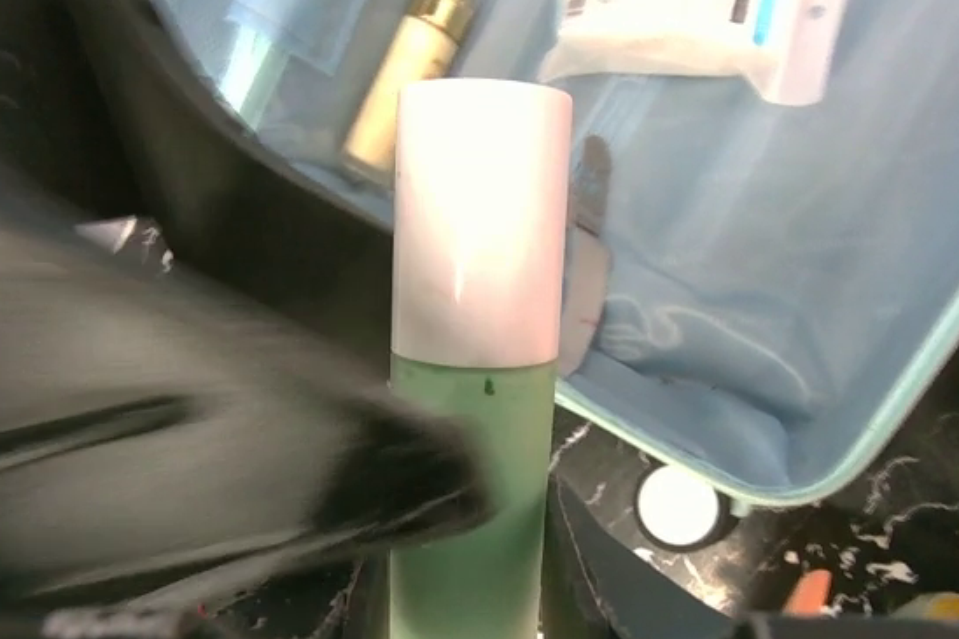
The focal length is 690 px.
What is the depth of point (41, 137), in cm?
13.1
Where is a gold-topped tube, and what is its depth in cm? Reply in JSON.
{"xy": [408, 56], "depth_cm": 47.2}
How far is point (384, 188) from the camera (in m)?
0.509
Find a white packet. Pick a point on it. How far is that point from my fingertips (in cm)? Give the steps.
Where the fingertips would meet: at (476, 485), depth ≈ 14.9 cm
White packet: at (688, 20), depth ≈ 37.0 cm
Ahead = object depth - fingertip depth = 37.0 - 14.9 = 22.1 cm
Right of the fingertips ≈ 11.3 cm
Down from the fingertips ≈ -22.4 cm
Distance = sqrt(ahead^2 + right^2 + down^2) = sqrt(22.1^2 + 11.3^2 + (-22.4)^2) = 33.4 cm
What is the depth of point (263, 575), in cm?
8.6
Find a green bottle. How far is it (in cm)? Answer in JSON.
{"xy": [464, 317], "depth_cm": 11.1}
